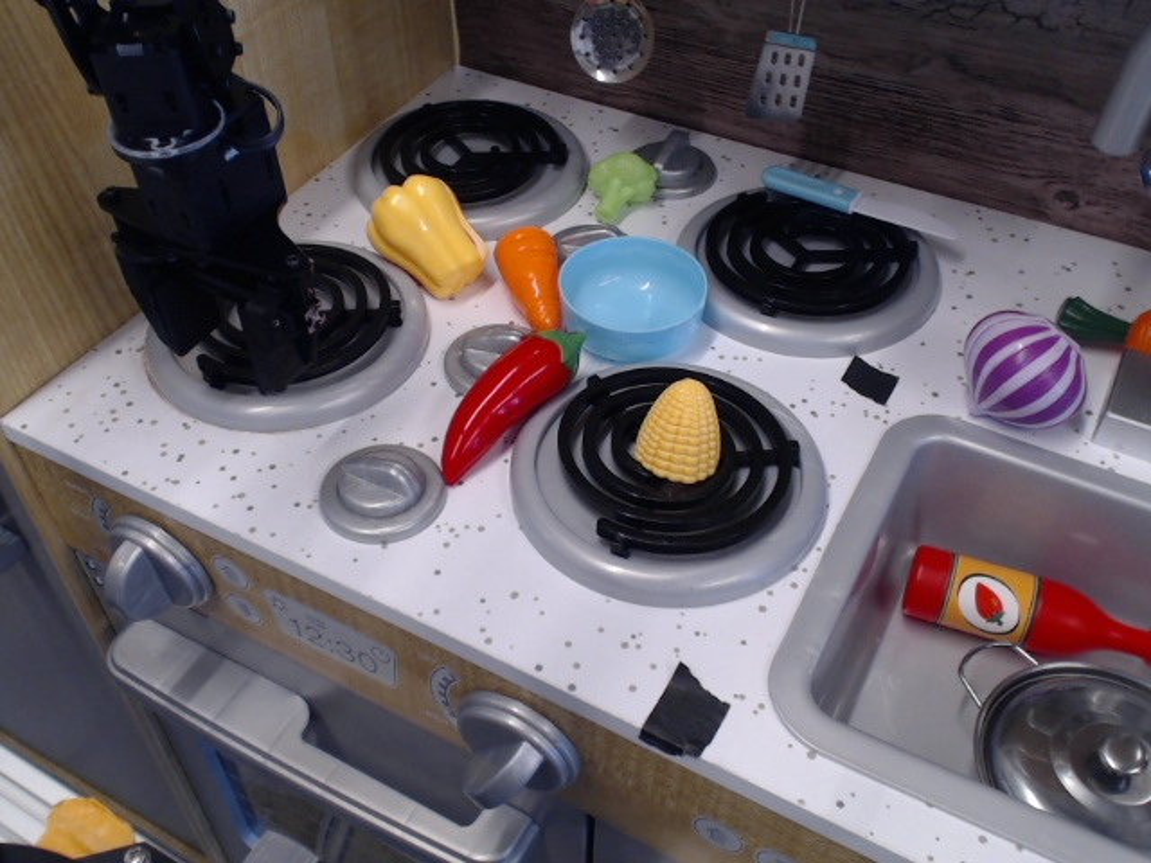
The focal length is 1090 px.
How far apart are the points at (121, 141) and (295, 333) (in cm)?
9.8
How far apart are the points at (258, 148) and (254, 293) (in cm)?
5.4
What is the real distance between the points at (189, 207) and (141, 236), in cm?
5.3
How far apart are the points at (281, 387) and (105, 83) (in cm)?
12.8
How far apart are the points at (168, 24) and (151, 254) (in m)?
0.103
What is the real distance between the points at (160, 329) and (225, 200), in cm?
8.0
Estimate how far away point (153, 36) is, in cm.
35.1
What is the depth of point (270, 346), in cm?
41.3
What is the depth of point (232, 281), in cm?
41.8
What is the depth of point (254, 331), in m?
0.412
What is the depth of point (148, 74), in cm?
35.6
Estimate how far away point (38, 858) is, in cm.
25.5
